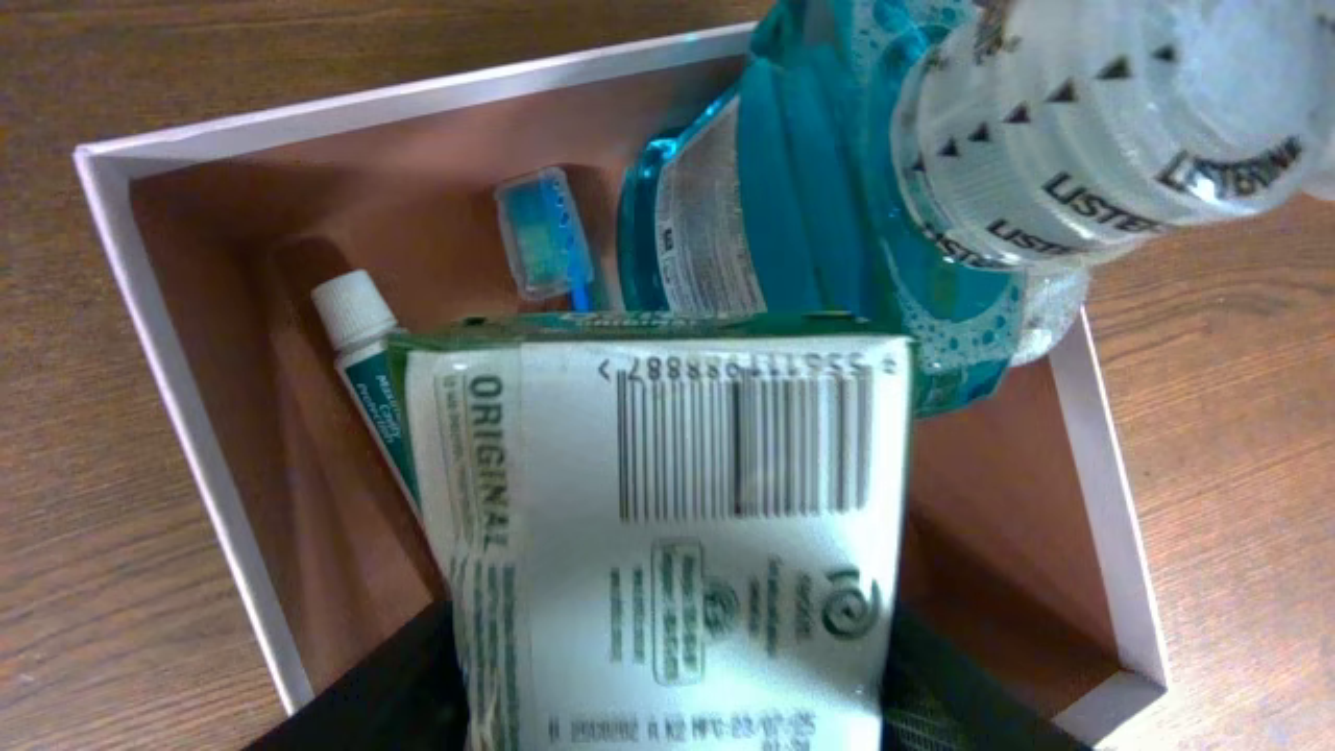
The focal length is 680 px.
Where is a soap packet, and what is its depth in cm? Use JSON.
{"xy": [660, 455], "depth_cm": 6.6}
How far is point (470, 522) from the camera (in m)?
0.068
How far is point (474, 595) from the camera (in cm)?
7.0
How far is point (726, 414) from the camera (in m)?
0.066
